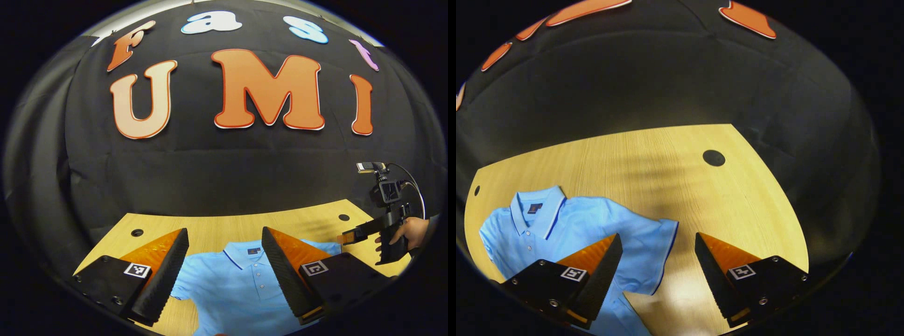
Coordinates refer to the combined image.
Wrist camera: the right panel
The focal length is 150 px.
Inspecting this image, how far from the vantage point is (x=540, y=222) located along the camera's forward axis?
0.531ft

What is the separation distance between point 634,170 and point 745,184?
9.17 inches

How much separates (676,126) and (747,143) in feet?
0.688

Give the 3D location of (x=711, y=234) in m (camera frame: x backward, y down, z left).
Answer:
(-0.215, 0.120, -0.054)

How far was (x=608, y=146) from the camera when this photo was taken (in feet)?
1.075

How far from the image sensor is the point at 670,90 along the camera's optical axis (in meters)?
0.279

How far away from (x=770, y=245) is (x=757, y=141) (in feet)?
1.336

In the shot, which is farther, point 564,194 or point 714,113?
point 714,113

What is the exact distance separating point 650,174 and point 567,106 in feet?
0.816

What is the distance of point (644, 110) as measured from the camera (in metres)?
0.313

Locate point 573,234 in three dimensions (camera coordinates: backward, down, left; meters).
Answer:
(-0.166, 0.119, 0.160)

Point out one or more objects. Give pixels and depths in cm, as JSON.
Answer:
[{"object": "table", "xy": [645, 177], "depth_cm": 27.9}, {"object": "shirt", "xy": [566, 233], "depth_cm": 16.5}]

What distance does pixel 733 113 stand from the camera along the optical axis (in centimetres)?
38.4

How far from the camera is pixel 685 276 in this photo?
163mm

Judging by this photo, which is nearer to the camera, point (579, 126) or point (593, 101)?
point (593, 101)

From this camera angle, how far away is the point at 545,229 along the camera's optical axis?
0.156m

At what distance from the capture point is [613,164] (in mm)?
291

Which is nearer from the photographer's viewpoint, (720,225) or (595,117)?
(720,225)
